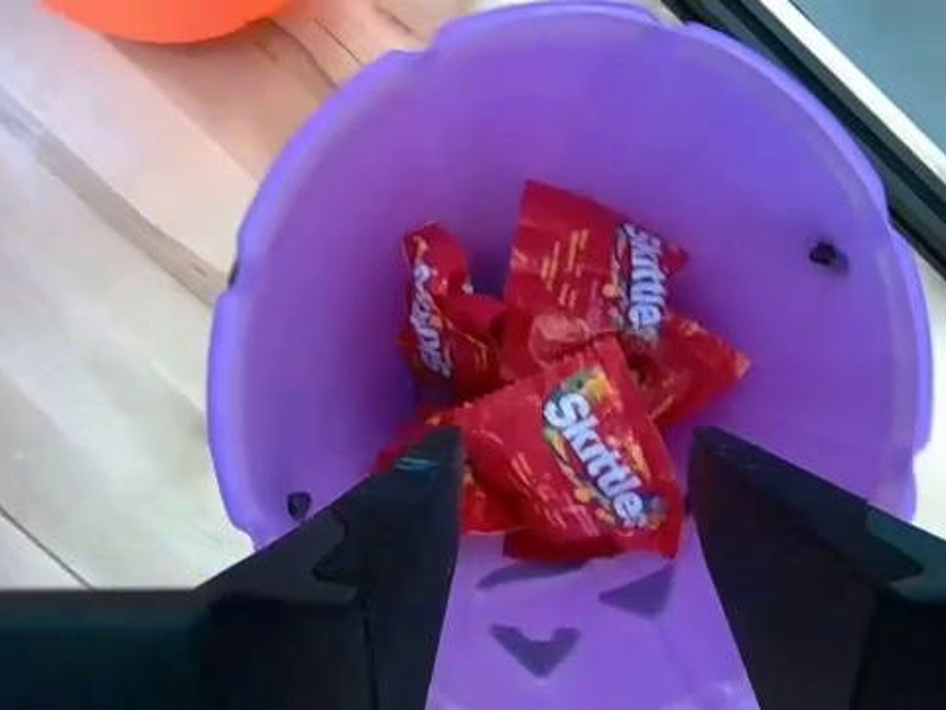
* **distance the purple bucket at column 580, row 97 to the red packet at column 562, row 440:** 10.9 cm
* **the red packet at column 562, row 440 real width:** 5.7 cm
* **the red packet at column 562, row 440 depth estimate:** 22.0 cm
